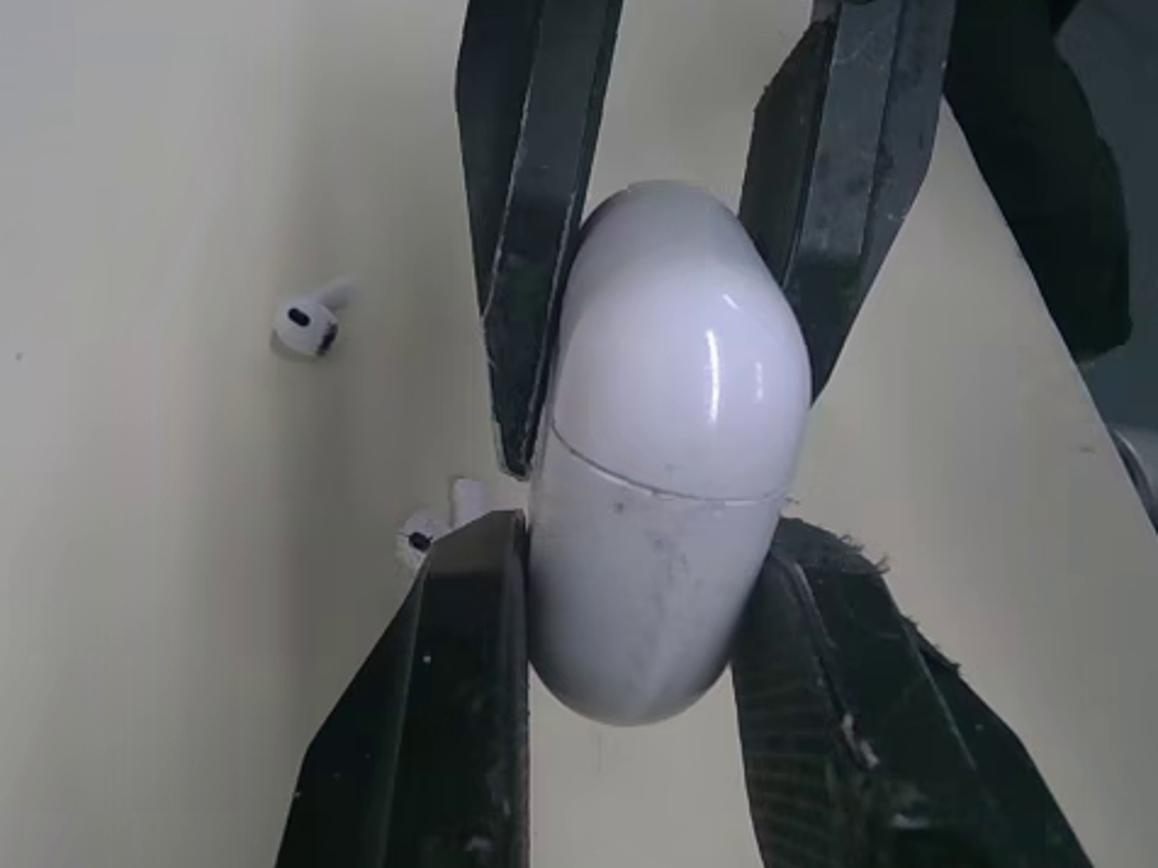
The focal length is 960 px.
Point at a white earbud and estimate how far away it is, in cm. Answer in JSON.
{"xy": [302, 317], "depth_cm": 23.7}
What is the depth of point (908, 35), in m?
0.094
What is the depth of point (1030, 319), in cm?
28.6
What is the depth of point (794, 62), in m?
0.104
